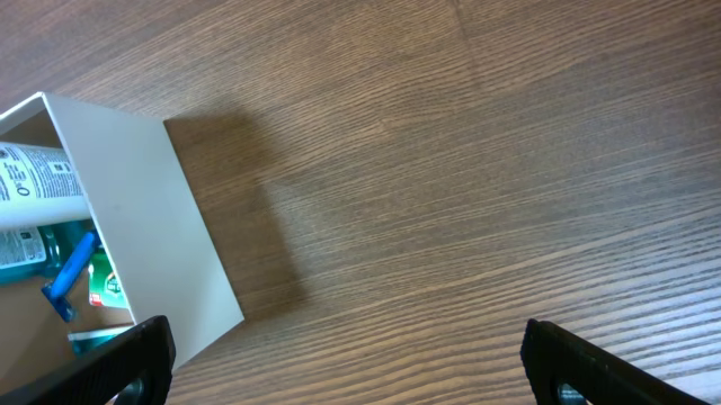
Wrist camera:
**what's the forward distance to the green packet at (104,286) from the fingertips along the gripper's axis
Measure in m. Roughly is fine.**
Approx. 0.17 meters.

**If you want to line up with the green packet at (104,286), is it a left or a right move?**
Left.

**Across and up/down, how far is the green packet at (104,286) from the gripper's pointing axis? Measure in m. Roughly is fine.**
0.21 meters left, 0.12 meters down.

